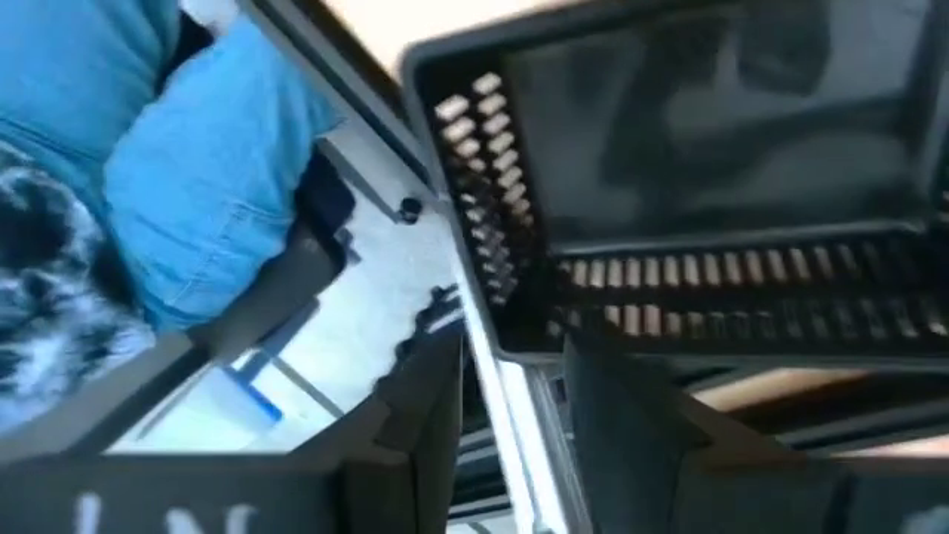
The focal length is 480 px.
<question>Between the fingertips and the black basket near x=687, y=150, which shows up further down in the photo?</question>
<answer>In the photo, the fingertips appear further down.</answer>
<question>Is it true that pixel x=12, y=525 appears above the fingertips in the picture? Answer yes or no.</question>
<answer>No.</answer>
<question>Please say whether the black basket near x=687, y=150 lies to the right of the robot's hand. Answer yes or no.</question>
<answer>yes</answer>
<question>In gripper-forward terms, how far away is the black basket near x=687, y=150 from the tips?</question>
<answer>9.1 centimetres from the fingertips.</answer>
